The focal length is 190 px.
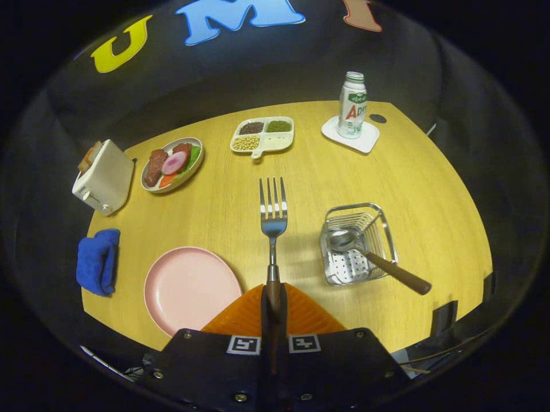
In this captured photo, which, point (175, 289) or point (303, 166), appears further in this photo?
point (303, 166)

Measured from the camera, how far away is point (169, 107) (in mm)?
503

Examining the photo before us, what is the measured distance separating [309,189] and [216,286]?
25.9 cm

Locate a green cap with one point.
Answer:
[355,75]

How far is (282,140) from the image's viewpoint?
427 millimetres

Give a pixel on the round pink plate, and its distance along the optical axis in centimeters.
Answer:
[187,282], 27.2 centimeters

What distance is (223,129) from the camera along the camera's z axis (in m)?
0.519

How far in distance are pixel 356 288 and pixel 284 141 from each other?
382 millimetres

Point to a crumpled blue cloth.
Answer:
(98, 260)

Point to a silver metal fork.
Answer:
(273, 220)

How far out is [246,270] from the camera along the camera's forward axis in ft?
0.921

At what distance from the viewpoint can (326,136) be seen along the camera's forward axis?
42.8 centimetres

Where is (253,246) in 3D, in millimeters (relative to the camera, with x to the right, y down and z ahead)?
(-36, 77, 303)

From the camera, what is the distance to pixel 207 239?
32.0 cm

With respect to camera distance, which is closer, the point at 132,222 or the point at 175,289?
the point at 175,289

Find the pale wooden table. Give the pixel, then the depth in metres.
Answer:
(305,177), 0.371 metres

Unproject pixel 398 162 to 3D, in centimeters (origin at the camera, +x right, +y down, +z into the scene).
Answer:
(29.0, -12.0, 36.4)

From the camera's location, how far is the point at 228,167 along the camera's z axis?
415mm

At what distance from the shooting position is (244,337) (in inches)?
2.48

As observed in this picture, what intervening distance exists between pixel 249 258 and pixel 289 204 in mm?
131

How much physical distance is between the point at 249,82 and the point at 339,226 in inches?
22.12

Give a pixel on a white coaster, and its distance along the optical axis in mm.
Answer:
(350,137), 406 mm

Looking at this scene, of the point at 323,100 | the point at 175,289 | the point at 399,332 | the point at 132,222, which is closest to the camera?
the point at 399,332
